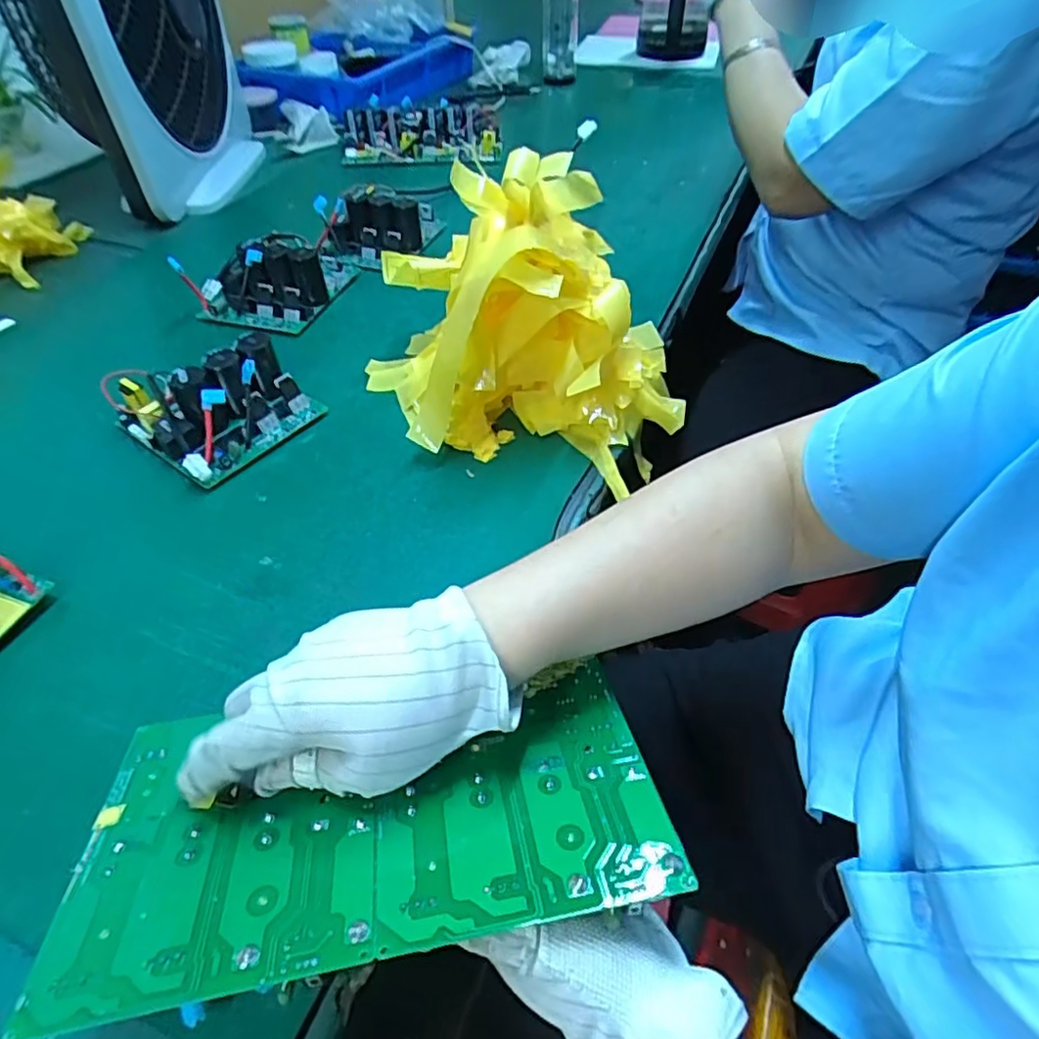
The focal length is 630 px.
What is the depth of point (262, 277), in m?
0.643
